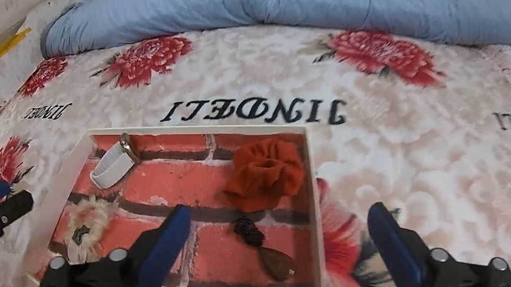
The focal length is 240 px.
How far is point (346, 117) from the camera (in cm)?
33.6
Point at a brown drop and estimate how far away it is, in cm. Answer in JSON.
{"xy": [272, 256], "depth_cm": 20.0}
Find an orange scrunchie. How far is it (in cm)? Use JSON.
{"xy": [265, 177], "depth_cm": 19.8}
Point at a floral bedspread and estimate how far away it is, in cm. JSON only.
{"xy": [434, 154], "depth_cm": 27.3}
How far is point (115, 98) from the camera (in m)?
0.403
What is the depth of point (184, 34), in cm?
60.9
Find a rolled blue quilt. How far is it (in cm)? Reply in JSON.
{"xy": [297, 4], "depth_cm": 55.0}
